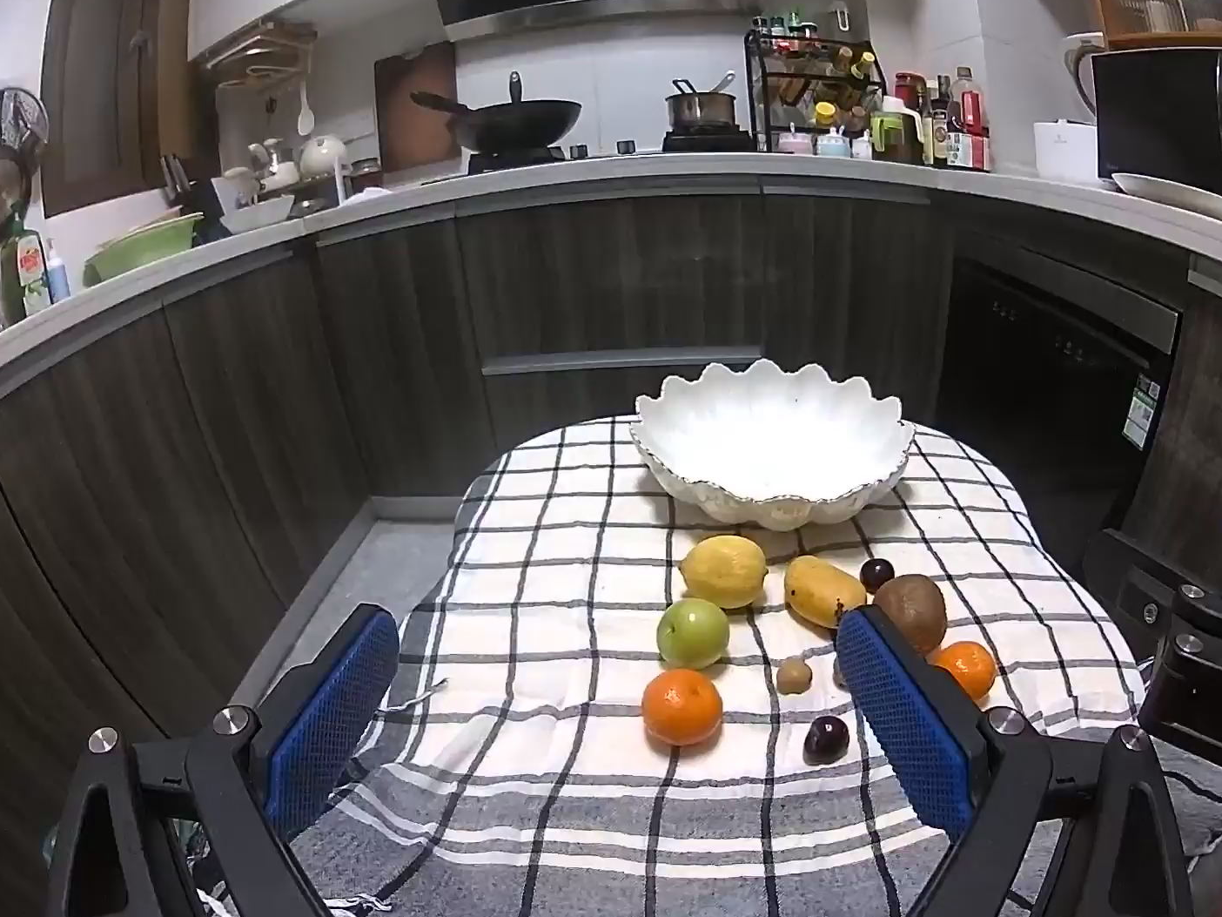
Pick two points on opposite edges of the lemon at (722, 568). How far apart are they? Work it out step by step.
Physical span ≈ 6.1 cm
Opposite edges: (686, 554), (763, 585)
Span in pixels = √((763 − 686)² + (585 − 554)²) = 83 px
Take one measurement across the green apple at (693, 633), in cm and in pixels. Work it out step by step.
Physical span ≈ 4.7 cm
Opposite edges: (656, 631), (729, 636)
Span in pixels = √((729 − 656)² + (636 − 631)²) = 73 px
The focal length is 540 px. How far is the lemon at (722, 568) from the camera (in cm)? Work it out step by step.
Depth = focal length × physical span ÷ span in pixels = 540 × 6.1 ÷ 83 = 39.7 cm
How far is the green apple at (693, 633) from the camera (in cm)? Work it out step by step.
Depth = focal length × physical span ÷ span in pixels = 540 × 4.7 ÷ 73 = 34.8 cm
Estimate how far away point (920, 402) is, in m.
1.061
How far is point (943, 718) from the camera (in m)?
0.065
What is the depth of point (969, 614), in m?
0.339
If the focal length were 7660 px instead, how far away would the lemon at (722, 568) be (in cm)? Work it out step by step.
Depth = focal length × physical span ÷ span in pixels = 7660 × 6.1 ÷ 83 = 563.0 cm
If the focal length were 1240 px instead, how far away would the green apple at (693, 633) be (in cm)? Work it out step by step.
Depth = focal length × physical span ÷ span in pixels = 1240 × 4.7 ÷ 73 = 79.8 cm
